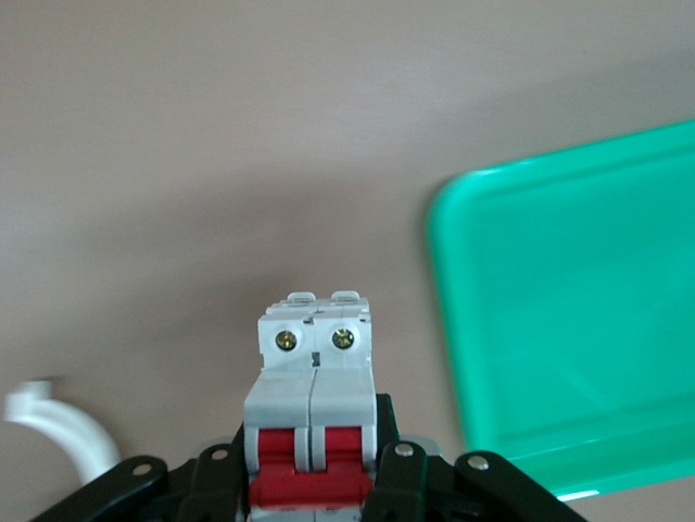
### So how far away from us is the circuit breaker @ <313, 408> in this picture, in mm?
Roughly 113 mm

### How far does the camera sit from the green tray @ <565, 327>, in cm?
Roughly 31.6 cm

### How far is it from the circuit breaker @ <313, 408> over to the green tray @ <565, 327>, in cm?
Roughly 26.6 cm

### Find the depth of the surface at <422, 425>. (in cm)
Roughly 33.0 cm

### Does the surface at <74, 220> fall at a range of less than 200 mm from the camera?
No

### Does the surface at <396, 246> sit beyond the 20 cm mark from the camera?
Yes

